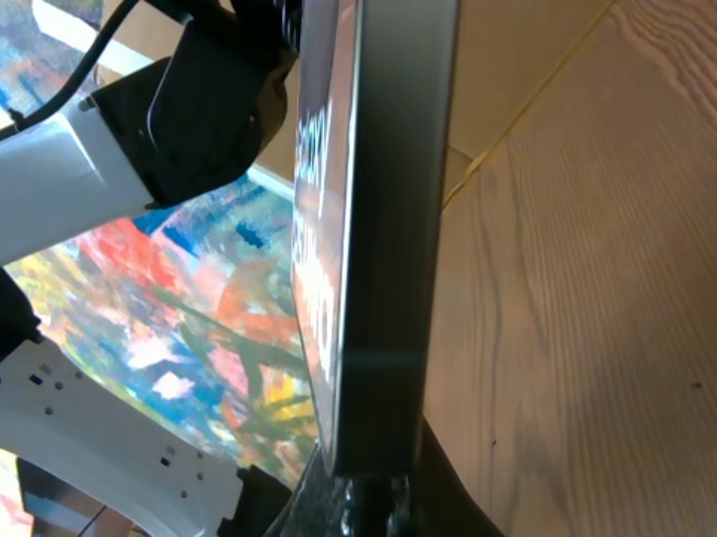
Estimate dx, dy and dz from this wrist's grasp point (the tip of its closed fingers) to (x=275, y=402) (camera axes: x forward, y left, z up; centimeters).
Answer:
(119.8, 22.1, -32.1)

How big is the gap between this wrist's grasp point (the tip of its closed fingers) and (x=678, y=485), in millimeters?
223

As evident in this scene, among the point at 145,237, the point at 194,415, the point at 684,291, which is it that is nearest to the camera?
the point at 684,291

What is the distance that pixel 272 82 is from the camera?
0.693 feet

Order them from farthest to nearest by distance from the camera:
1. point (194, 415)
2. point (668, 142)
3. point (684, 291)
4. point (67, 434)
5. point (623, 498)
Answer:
point (194, 415), point (668, 142), point (67, 434), point (684, 291), point (623, 498)

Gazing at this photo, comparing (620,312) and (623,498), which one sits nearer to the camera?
(623,498)

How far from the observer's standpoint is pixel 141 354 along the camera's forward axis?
126.1 centimetres

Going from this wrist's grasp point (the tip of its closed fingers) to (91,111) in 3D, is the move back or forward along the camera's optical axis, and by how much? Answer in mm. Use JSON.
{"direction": "forward", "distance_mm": 108}

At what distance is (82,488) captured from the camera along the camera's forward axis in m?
0.321

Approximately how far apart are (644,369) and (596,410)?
4.1 centimetres

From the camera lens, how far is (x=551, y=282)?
0.423m

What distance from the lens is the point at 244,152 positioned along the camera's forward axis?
0.682ft

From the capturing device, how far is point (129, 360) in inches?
50.48

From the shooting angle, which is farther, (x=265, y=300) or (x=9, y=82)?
(x=265, y=300)

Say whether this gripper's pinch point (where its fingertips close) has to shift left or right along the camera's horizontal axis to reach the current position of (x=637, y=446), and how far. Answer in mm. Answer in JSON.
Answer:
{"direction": "right", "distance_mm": 155}

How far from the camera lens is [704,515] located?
0.220 meters

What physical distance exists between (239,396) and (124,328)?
1.117 ft

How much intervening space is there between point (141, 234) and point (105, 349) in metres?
0.442

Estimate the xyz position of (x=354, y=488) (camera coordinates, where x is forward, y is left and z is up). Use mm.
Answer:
(65, 0, -29)

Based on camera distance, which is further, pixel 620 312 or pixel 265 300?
pixel 265 300

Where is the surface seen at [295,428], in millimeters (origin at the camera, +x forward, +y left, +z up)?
(1357, 177, -448)

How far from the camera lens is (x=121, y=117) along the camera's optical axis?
0.669ft

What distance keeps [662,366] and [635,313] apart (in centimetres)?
4.8

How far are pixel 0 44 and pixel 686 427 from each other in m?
1.045

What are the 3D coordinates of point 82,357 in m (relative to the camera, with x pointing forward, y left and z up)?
(1.309, 0.744, -0.240)

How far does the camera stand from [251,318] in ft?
3.628

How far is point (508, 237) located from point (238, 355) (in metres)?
0.837
